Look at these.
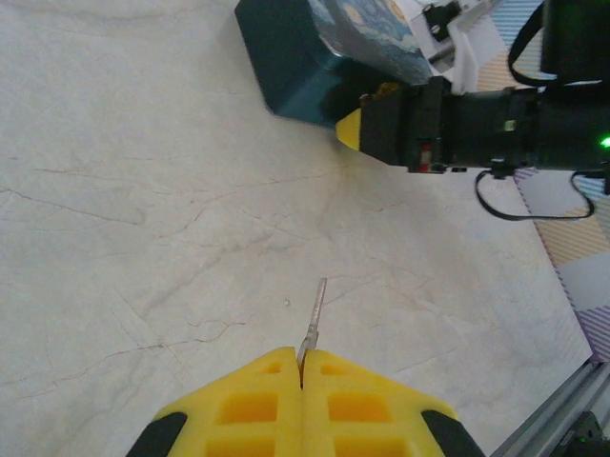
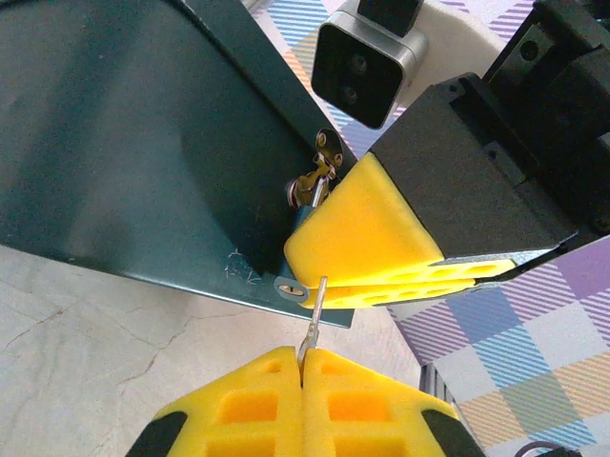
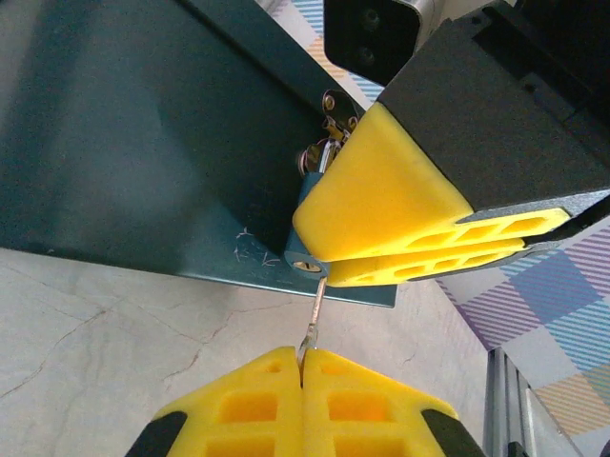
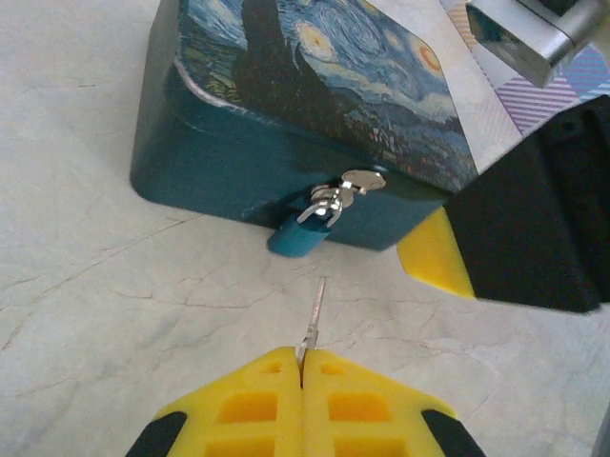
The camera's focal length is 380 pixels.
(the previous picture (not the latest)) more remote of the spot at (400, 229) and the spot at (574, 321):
the spot at (574, 321)
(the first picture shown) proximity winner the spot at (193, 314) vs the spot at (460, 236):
the spot at (193, 314)
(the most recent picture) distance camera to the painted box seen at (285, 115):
0.136 m
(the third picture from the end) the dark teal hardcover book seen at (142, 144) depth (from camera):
0.079 m
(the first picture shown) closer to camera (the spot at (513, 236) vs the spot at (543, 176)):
the spot at (513, 236)
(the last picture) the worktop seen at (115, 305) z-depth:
0.145 m
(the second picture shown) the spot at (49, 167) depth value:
0.066 m
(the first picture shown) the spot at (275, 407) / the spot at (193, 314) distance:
0.147 m
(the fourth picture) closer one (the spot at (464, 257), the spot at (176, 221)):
the spot at (464, 257)
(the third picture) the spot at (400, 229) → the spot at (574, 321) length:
0.640 m
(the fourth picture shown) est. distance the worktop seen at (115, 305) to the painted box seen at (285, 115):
0.098 m
